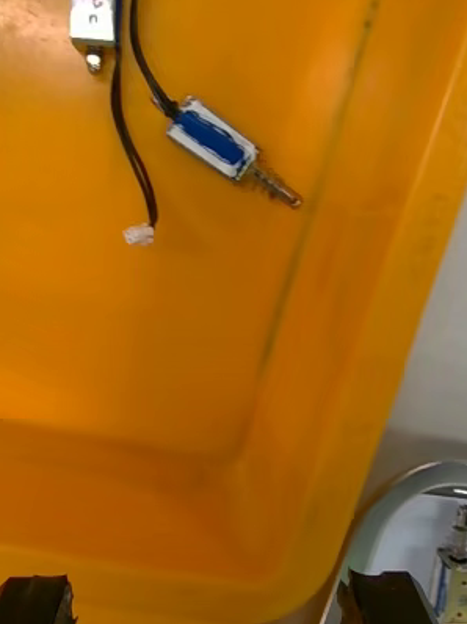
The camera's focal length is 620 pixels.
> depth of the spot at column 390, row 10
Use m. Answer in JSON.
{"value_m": 0.202}
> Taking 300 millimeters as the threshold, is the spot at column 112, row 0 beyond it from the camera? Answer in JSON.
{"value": false}
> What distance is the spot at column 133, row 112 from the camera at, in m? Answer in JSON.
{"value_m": 0.207}
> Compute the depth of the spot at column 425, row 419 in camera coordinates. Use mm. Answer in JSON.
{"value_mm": 261}
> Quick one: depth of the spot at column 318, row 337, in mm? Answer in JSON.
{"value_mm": 199}
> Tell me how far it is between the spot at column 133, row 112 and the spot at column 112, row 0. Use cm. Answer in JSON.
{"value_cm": 3.6}
